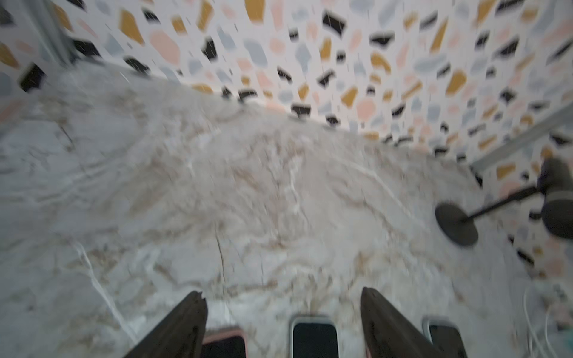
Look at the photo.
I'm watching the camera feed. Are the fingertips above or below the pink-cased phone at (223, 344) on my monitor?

above

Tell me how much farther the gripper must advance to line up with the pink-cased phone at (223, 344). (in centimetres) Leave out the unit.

8.4

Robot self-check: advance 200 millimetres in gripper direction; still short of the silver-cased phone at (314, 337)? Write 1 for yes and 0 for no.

0

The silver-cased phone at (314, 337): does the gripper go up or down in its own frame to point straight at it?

down

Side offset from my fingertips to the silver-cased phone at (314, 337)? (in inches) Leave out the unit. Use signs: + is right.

1.8

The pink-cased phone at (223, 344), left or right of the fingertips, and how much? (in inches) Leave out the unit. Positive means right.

-3.1

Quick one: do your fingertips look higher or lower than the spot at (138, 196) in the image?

lower

